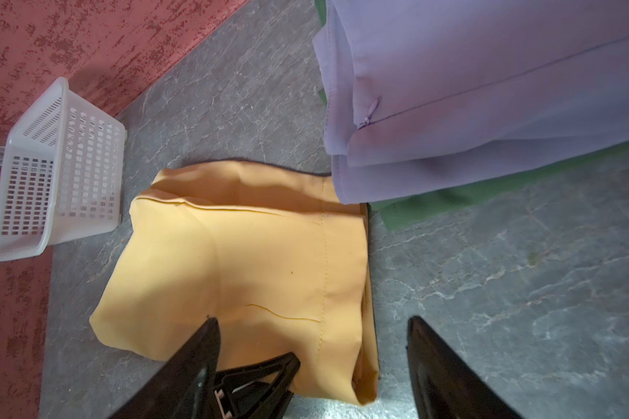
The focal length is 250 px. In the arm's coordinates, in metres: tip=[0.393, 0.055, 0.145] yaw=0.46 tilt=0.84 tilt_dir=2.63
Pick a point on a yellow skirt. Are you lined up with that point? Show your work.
Yellow skirt: at (247, 253)
Where the gripper would land if it went straight down: (395, 289)
Gap right in the image: about -0.145 m
Gap up in the image: about 0.024 m
Image right, in the arm's axes = (cos(yaw), sin(yaw)) = (cos(0.46), sin(0.46)) = (0.896, 0.444)
Image up, in the arm's axes = (-sin(yaw), cos(yaw)) = (-0.444, 0.896)
Move = gap right * image right + gap up * image up = -0.145 * (0.896, 0.444) + 0.024 * (-0.444, 0.896) = (-0.141, -0.043) m
Goal = tip + move = (0.393, 0.055) + (-0.141, -0.043) = (0.252, 0.012) m
Length of the move = sqrt((-0.141)^2 + (-0.043)^2) = 0.147 m
Lined up (within 0.02 m)? 0.147 >= 0.02, so no
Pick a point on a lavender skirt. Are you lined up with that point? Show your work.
Lavender skirt: at (495, 74)
Where the gripper would land if it went straight down: (395, 289)
Gap right in the image: about 0.075 m
Gap up in the image: about 0.116 m
Image right, in the arm's axes = (cos(yaw), sin(yaw)) = (cos(0.46), sin(0.46)) = (0.896, 0.444)
Image up, in the arm's axes = (-sin(yaw), cos(yaw)) = (-0.444, 0.896)
Move = gap right * image right + gap up * image up = 0.075 * (0.896, 0.444) + 0.116 * (-0.444, 0.896) = (0.016, 0.137) m
Goal = tip + move = (0.393, 0.055) + (0.016, 0.137) = (0.409, 0.192) m
Length of the move = sqrt(0.016^2 + 0.137^2) = 0.138 m
Lined up (within 0.02 m)? 0.138 >= 0.02, so no
